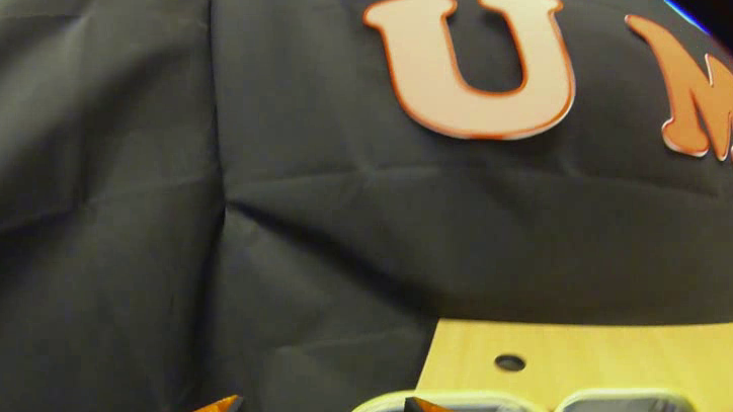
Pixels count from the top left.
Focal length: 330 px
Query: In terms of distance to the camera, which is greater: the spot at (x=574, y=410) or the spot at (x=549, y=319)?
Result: The spot at (x=549, y=319) is further away.
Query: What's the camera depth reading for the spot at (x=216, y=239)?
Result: Somewhere near 54.6 centimetres.
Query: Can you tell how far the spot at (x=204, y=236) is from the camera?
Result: The depth is 52.6 centimetres.
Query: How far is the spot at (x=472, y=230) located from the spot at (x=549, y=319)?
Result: Around 26.5 centimetres, point to point.
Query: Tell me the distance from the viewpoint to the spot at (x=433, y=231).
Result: Roughly 54.3 centimetres from the viewpoint.
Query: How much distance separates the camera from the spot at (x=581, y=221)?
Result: About 44.5 centimetres.
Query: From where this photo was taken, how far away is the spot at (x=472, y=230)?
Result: Maybe 52.3 centimetres.
